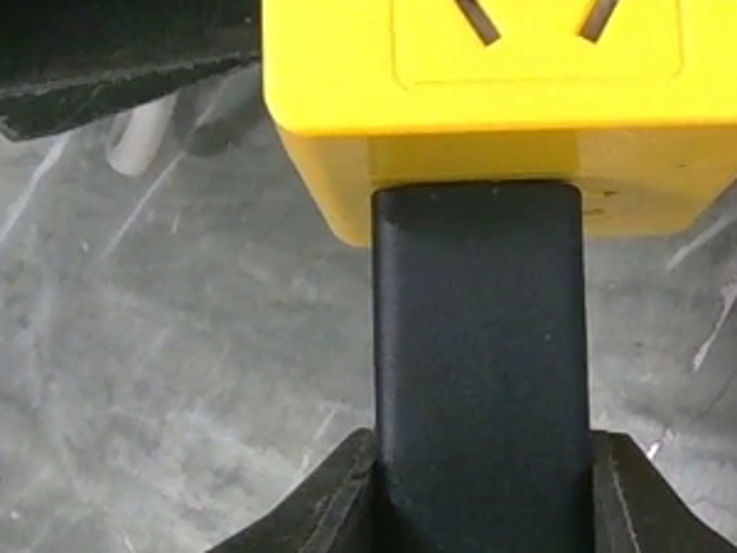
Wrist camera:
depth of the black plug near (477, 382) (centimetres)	13.3
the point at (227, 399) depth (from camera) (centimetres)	25.2
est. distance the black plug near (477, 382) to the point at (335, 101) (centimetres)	4.0
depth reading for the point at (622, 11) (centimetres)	11.3
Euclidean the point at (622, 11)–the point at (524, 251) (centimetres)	3.4
